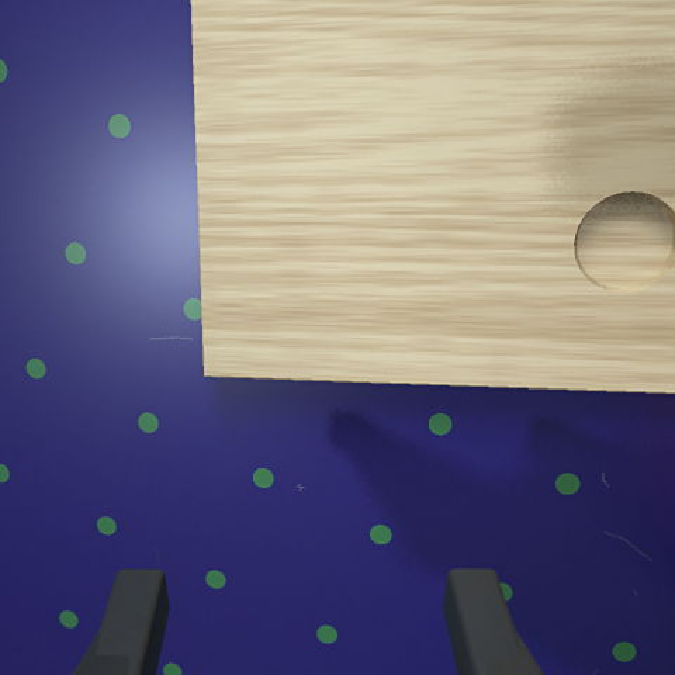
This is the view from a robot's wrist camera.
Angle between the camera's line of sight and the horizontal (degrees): 77
